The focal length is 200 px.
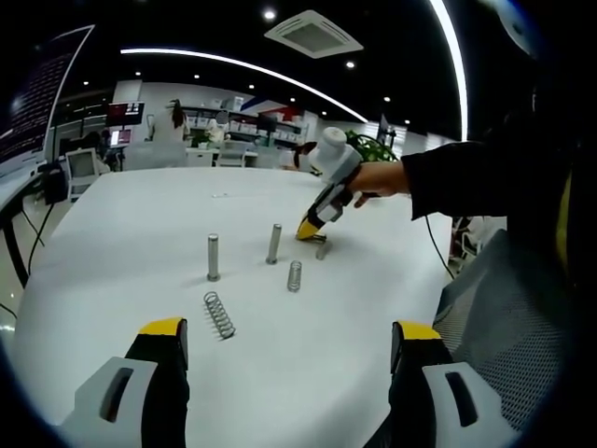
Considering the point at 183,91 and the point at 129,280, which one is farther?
the point at 183,91

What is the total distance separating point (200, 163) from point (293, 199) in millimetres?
2521

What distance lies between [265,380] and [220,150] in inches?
125.66

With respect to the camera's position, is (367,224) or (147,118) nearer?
(367,224)

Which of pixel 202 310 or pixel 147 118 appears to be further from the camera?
pixel 147 118

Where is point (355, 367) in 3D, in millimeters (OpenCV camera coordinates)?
(58, 126, 146)

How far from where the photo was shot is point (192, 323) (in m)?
0.159

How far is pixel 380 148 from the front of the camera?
81.2cm

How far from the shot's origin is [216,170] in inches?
38.79

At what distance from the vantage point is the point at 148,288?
0.579 ft

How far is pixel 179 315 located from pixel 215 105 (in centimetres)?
608.2

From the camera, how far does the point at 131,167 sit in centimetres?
83.6

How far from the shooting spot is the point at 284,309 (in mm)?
207

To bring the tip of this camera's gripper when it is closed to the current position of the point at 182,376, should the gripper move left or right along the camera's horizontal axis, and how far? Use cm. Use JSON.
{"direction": "left", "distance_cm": 4.8}

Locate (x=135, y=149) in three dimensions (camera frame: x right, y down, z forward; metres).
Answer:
(-0.949, -0.494, 0.825)

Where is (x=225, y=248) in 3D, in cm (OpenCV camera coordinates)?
(-10.7, 2.6, 29.6)

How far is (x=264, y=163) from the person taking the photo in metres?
2.516

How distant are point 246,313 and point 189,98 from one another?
237.07 inches

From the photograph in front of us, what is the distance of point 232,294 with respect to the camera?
0.211m

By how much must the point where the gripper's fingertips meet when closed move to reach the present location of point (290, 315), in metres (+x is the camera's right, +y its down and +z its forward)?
(-0.007, 0.031, 0.085)

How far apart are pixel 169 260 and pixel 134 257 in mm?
59

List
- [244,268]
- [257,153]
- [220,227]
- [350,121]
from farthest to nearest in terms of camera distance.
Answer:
1. [350,121]
2. [257,153]
3. [220,227]
4. [244,268]

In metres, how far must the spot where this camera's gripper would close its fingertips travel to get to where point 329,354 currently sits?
0.078

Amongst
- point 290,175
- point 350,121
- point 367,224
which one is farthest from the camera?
point 350,121

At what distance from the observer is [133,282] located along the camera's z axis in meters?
0.175

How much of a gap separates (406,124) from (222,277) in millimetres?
6407

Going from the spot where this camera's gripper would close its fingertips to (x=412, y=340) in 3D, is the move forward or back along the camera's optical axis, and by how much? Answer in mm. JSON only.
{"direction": "back", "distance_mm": 41}
